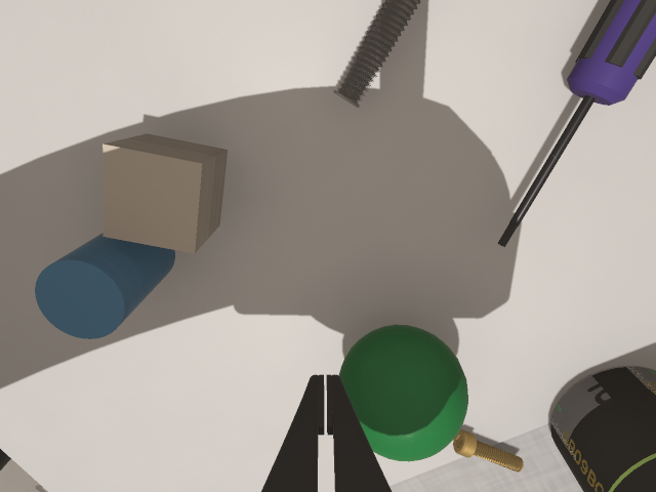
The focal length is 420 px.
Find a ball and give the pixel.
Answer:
(406, 392)

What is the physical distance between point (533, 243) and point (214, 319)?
0.512ft

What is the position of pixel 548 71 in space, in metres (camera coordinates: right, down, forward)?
(0.087, -0.069, 0.164)

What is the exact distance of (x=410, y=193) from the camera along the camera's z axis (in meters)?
0.183

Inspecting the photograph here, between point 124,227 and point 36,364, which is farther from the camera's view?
point 36,364

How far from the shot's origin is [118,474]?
0.815 feet

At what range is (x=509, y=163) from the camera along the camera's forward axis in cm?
17.7

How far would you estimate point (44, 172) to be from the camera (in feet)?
0.605

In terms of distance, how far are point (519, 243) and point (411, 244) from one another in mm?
49

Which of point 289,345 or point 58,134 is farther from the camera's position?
point 289,345

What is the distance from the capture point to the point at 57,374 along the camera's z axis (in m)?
0.224

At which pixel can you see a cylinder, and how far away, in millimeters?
(99, 285), 148 millimeters

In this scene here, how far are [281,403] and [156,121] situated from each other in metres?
0.154

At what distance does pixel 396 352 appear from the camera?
0.167m

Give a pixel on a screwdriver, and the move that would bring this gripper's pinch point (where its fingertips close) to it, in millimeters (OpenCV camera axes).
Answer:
(602, 77), offset (96, -110, -18)

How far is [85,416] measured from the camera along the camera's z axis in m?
0.233

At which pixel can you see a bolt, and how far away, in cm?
(485, 451), 22.2 cm

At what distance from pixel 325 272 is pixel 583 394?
0.459 ft

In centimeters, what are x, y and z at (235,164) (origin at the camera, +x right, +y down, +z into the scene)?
(-4.0, -3.5, 18.0)

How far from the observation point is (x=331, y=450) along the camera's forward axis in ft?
0.777

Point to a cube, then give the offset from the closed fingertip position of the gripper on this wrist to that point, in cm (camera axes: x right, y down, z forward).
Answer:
[162, 192], offset (-5.9, -7.1, -1.3)

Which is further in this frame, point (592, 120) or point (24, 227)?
point (24, 227)
